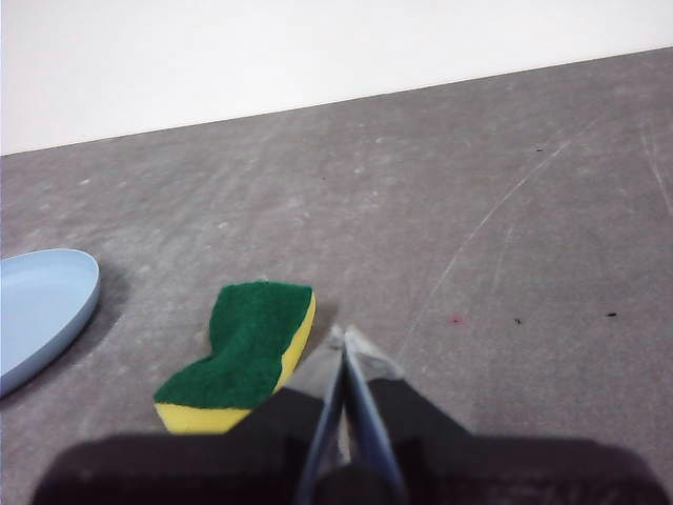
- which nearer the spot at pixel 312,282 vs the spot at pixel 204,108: the spot at pixel 312,282
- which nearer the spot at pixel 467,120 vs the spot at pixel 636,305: the spot at pixel 636,305
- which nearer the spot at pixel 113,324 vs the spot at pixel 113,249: the spot at pixel 113,324
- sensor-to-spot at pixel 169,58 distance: 0.766 metres
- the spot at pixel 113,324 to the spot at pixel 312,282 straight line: 0.163 metres
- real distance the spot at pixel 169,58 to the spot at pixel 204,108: 0.091 metres
